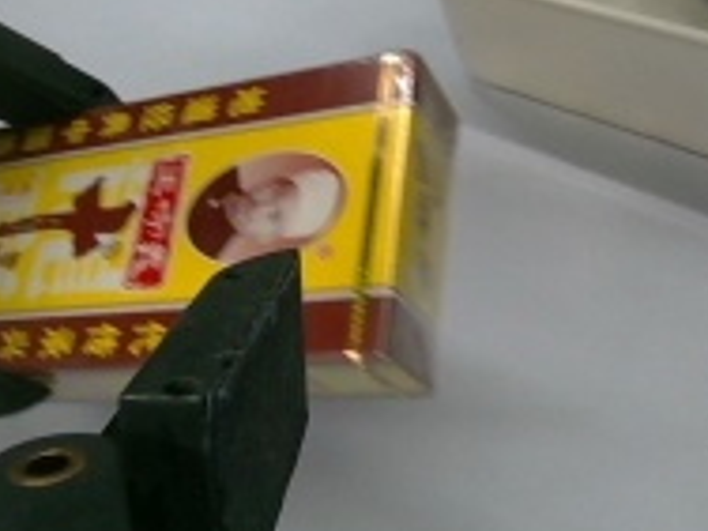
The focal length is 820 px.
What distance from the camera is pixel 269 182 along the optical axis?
15.1 cm

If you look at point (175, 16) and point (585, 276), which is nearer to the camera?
point (585, 276)

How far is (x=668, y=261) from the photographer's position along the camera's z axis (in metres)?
0.209

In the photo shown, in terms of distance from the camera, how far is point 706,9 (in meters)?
0.264

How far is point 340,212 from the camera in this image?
0.140 m

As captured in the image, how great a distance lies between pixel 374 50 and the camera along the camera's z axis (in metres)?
0.305

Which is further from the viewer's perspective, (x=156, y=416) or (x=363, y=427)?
(x=363, y=427)

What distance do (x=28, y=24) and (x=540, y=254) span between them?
0.902 feet

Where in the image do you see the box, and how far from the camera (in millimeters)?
(178, 231), 156 millimeters

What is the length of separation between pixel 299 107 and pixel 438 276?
41 mm

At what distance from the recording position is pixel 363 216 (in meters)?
0.138

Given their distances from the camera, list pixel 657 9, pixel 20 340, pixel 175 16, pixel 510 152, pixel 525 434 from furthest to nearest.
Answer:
pixel 175 16, pixel 657 9, pixel 510 152, pixel 525 434, pixel 20 340

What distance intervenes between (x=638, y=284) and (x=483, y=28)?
91mm

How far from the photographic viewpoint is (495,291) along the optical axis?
21.9 cm

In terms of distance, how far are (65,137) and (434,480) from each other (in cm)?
11.2

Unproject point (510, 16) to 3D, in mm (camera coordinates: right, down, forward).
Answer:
(45, -71, 229)

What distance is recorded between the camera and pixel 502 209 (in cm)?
23.8

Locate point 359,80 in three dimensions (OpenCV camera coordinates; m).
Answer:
(0.002, -0.034, 0.150)
